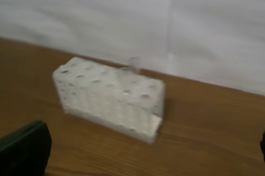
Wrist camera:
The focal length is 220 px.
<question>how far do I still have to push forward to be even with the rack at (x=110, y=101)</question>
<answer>8.1 inches</answer>
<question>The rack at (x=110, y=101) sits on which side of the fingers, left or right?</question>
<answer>left</answer>
